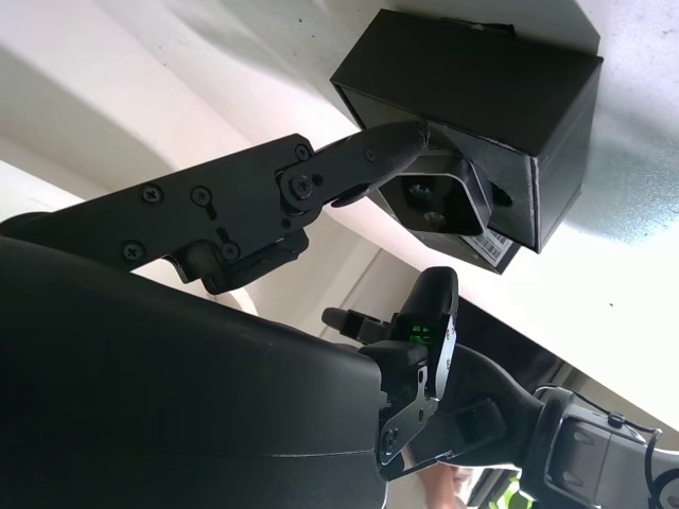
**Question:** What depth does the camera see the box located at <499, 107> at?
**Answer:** Around 0.132m.

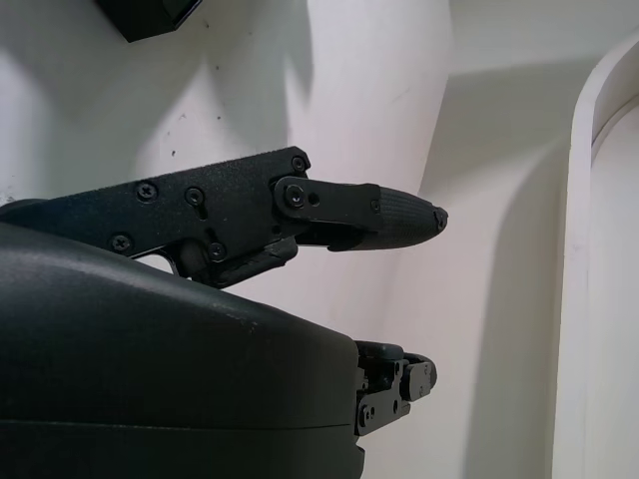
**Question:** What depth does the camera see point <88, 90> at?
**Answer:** Around 0.196m.

